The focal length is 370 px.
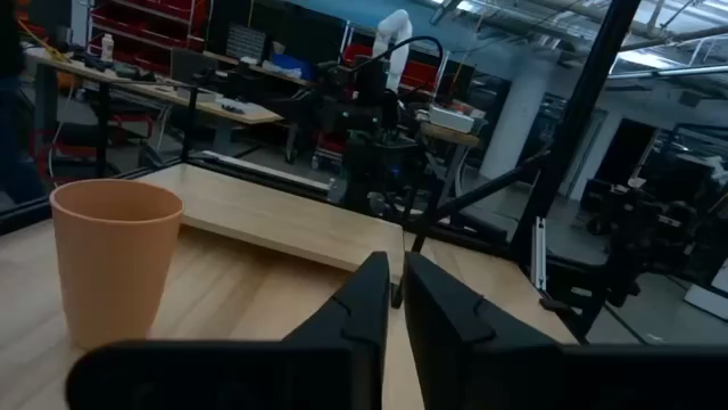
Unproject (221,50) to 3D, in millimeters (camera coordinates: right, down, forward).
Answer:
(-1466, -1594, 3693)

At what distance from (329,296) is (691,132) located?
17.094ft

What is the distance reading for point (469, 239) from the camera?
79.2 cm

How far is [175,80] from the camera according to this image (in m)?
2.51

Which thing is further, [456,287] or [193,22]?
[193,22]

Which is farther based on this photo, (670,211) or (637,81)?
(637,81)

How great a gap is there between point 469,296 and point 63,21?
14.893 ft

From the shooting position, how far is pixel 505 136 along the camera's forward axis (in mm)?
4399

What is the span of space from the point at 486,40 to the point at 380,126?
4325 millimetres

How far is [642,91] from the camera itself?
416.1 cm

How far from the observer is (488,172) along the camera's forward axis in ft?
14.93

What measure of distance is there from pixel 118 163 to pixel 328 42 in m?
2.31

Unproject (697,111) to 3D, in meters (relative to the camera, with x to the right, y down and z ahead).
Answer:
(3.706, -1.092, 4.075)

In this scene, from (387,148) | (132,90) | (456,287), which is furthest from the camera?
(132,90)

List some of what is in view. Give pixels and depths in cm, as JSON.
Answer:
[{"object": "shelf board", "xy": [286, 222], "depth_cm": 52.9}, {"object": "orange cup", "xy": [115, 262], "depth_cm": 26.1}]

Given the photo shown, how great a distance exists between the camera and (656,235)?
75.4 cm

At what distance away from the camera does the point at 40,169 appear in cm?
226.9

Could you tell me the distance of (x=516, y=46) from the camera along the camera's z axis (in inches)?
169.21
